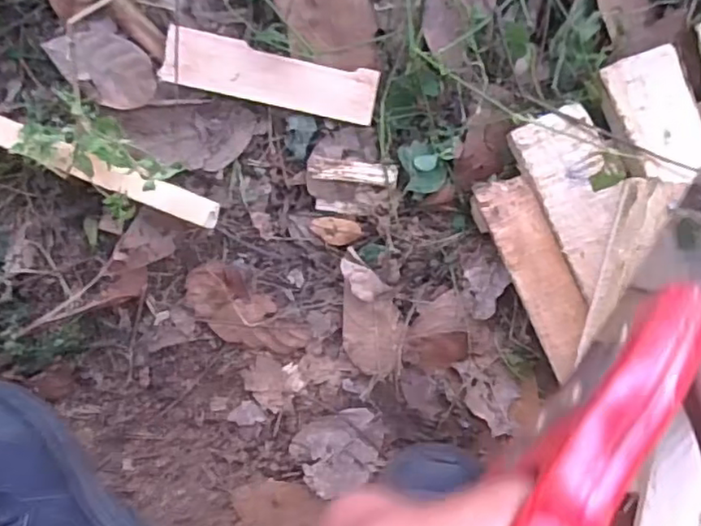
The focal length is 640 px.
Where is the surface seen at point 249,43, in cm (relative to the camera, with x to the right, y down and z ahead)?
(-7.0, -15.3, 45.2)

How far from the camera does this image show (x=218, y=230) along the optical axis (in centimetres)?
47.6

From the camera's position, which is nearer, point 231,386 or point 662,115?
point 662,115

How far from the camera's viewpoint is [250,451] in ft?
1.672

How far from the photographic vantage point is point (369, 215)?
0.469 m

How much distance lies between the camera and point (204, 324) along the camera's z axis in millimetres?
491

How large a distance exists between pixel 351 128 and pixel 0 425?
33.6 centimetres

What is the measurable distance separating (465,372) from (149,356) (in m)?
0.240

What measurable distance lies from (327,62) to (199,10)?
9.4 cm

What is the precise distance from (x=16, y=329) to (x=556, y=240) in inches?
15.58

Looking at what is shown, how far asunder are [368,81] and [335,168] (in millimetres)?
64

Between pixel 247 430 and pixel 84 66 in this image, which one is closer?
pixel 84 66

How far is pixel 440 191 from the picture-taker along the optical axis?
46.1cm

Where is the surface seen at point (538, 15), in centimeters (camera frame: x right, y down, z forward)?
(12.8, -16.8, 43.4)

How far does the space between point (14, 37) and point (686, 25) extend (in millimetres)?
463

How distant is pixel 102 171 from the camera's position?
44.1 centimetres

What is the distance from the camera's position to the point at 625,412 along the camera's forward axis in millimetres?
167

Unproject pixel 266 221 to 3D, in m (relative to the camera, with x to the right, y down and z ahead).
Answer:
(-0.062, -0.031, 0.472)

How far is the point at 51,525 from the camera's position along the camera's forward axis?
18.27 inches

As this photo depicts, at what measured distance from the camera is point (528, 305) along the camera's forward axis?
44.0 centimetres

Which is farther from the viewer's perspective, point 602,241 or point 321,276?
point 321,276
